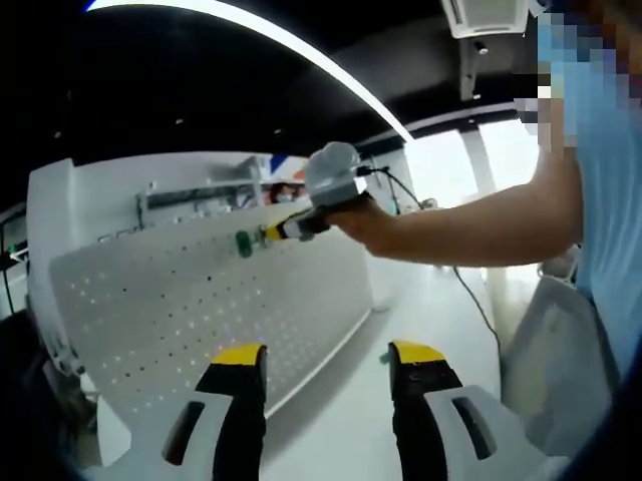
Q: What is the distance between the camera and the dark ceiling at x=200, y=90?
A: It's about 5.0 feet away.
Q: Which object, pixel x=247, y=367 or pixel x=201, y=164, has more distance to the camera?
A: Probably pixel x=201, y=164.
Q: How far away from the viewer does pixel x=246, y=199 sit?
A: Looks like 10.3 feet.
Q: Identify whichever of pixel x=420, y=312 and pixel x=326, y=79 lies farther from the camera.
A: That's pixel x=326, y=79.
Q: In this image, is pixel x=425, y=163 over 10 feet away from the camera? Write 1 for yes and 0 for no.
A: 1
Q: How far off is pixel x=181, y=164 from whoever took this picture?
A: 7.5 feet from the camera.
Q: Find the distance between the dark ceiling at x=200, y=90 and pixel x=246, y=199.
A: Approximately 6.2 feet.
